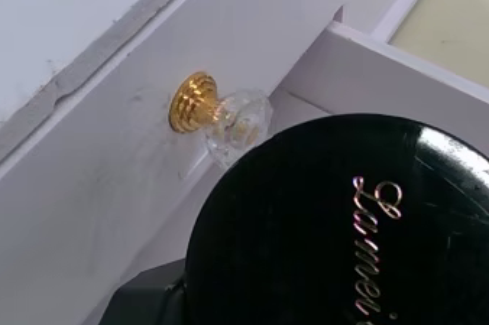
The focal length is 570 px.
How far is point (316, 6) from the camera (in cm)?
16.3
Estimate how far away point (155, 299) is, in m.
0.075
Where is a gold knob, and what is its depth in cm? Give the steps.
Location: (194, 106)
Edge pixels: (194, 74), (194, 130)
Size in pixels = 130 − 74 = 56 px
True size ≈ 1.1 cm
Distance from the camera = focal length × true size / size in pixels = 570 × 1.1 / 56 = 11.2 cm
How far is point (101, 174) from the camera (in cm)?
10.5
